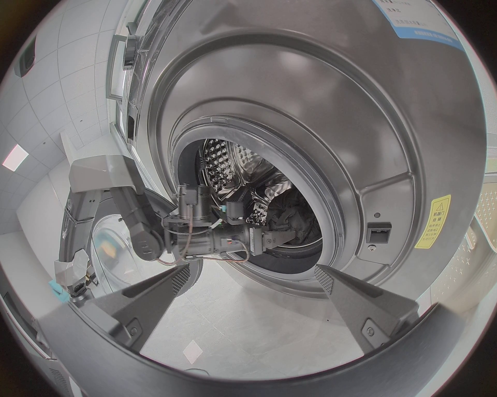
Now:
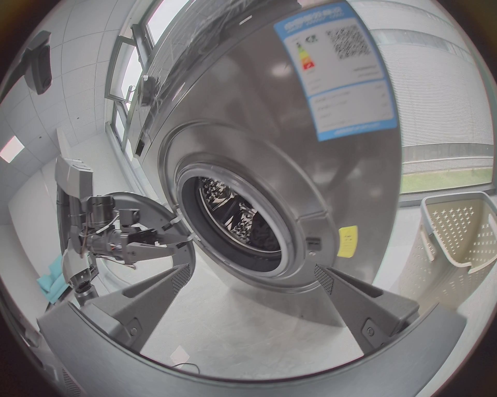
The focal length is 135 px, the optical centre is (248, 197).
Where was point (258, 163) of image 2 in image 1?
[292, 88]
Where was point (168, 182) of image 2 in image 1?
[162, 164]
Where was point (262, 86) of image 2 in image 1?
out of view
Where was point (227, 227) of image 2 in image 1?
[238, 218]
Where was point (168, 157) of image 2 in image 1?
[158, 127]
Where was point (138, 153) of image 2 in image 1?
[131, 137]
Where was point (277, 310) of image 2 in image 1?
[296, 311]
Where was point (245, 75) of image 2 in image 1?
out of view
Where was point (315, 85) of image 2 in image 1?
out of view
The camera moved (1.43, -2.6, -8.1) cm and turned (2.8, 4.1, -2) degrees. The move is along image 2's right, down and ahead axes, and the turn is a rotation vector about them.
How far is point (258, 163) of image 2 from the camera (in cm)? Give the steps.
Same point in image 1: (292, 88)
Lens distortion: too large to triangulate
Depth ≈ 15.6 cm
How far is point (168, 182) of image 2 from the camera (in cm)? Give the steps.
Same point in image 1: (162, 164)
Lens distortion: too large to triangulate
Depth ≈ 32.8 cm
